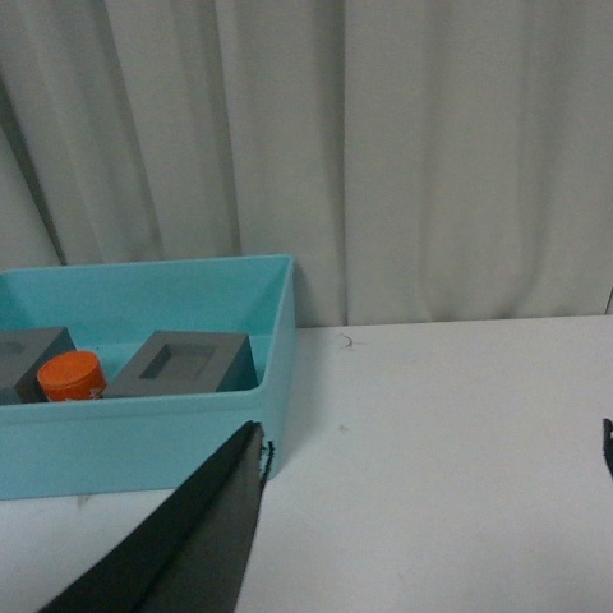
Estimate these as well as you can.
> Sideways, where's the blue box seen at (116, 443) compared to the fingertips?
left 200 millimetres
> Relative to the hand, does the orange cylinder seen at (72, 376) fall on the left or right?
left
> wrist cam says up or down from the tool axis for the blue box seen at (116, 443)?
down
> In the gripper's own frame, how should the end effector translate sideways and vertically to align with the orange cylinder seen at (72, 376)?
left 256 millimetres, then down 182 millimetres
